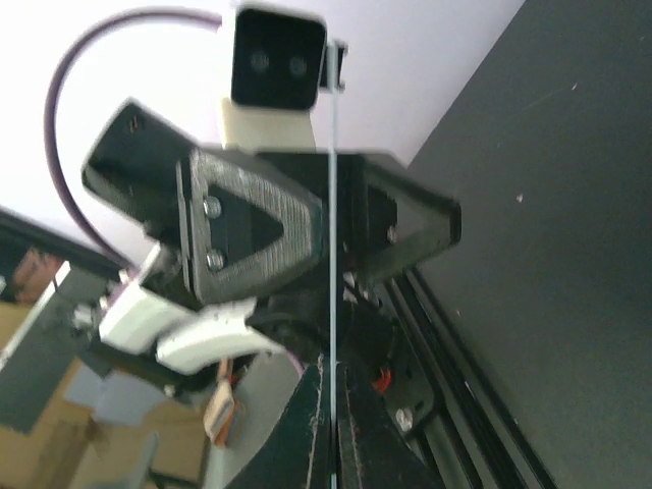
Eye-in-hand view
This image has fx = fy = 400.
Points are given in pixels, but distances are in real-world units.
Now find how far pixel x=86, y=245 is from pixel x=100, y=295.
0.222m
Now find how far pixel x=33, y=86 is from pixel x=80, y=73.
0.067m
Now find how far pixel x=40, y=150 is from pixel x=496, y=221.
0.617m
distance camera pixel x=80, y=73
0.531m
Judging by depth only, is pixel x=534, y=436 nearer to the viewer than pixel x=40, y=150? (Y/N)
Y
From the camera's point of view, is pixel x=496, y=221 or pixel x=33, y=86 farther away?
Pixel x=33, y=86
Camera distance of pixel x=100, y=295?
0.828m
